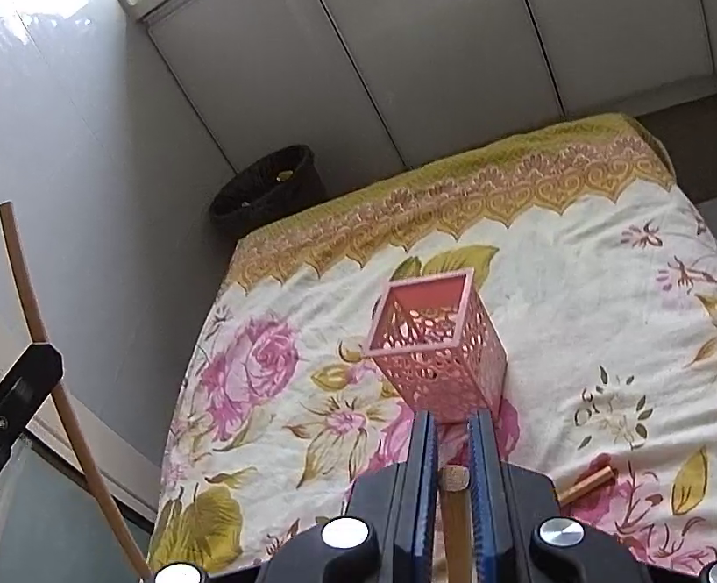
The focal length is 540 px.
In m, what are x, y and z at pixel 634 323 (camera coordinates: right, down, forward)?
(0.227, 0.027, 0.407)

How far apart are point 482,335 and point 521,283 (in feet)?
0.429

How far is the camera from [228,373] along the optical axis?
0.633 meters

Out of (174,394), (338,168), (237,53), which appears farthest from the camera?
(338,168)

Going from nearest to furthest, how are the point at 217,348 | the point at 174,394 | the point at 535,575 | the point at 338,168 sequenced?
the point at 535,575
the point at 217,348
the point at 174,394
the point at 338,168

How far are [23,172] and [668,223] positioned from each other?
2.928 ft

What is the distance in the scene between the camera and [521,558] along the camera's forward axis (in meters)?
0.068

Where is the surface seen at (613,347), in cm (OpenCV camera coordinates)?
(20.6, 4.6, 40.4)

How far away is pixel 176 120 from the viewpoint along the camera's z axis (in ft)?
3.823

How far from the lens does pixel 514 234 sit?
1.859 ft

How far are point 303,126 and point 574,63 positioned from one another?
64.7 cm

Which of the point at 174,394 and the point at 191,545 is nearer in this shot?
the point at 191,545

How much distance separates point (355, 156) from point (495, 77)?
38.5cm

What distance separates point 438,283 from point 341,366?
175 millimetres

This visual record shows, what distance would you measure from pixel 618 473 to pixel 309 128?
110.0 centimetres

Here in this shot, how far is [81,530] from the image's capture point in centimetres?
54.1

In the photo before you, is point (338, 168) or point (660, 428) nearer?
point (660, 428)

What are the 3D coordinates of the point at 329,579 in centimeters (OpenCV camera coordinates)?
(-0.6, 4.2, 7.1)

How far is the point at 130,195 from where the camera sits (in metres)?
0.965

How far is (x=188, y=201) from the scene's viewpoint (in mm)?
1133

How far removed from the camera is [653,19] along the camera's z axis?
0.969m

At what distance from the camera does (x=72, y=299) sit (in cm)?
77.1

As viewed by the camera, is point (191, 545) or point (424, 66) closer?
point (191, 545)
